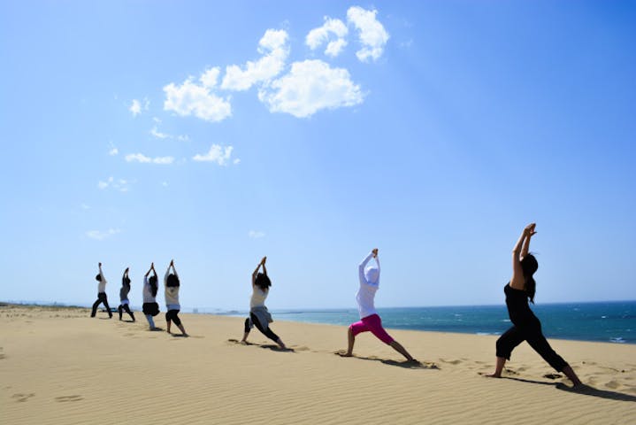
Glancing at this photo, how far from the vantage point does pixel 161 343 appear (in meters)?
10.6

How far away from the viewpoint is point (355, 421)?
452 cm

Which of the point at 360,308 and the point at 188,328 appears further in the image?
the point at 188,328

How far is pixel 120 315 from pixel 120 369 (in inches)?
524

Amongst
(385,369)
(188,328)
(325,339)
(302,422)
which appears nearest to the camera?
(302,422)

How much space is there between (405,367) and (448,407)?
2887mm

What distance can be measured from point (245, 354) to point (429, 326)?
117 feet

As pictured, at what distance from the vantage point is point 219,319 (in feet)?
90.5

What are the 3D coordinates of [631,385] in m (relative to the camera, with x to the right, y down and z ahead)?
(4.52, 2.50, 6.32)

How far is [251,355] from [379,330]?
2.73 metres

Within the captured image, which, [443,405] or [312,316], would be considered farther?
[312,316]

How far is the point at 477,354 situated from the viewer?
1086 centimetres

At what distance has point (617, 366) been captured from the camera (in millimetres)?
8414

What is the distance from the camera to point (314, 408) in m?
5.02

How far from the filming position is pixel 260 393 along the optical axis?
5676mm

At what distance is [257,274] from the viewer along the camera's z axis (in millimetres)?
10867

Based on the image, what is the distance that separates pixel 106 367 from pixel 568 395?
6.96 metres

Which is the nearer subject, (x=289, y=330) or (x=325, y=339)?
(x=325, y=339)

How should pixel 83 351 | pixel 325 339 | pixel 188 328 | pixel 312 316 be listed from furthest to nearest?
pixel 312 316 > pixel 188 328 > pixel 325 339 > pixel 83 351

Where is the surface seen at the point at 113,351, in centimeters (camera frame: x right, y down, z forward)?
(-427, 291, 915)

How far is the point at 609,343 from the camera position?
14.5 metres

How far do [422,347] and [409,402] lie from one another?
7.54 meters

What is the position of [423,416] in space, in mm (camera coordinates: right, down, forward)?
(1119, 2167, 4652)
